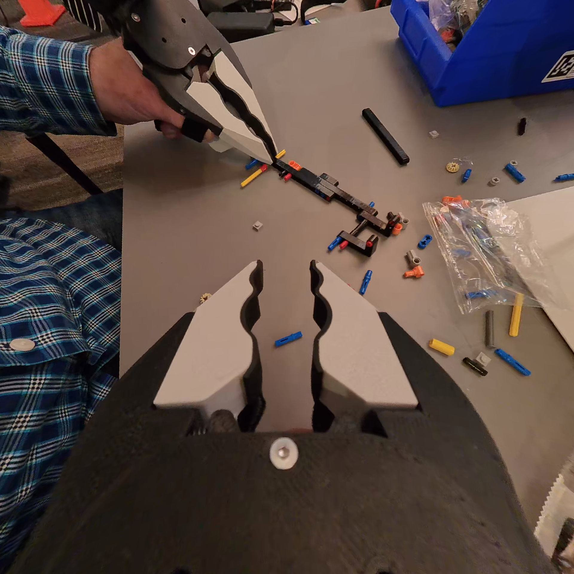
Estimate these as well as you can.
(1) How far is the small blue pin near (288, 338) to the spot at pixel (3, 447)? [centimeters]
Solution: 19.1
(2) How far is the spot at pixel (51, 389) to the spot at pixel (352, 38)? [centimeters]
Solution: 59.0
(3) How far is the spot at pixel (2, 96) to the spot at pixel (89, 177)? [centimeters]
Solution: 143.0
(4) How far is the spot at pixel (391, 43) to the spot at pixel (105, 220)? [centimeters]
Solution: 49.8
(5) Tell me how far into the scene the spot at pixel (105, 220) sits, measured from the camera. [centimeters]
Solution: 30.9
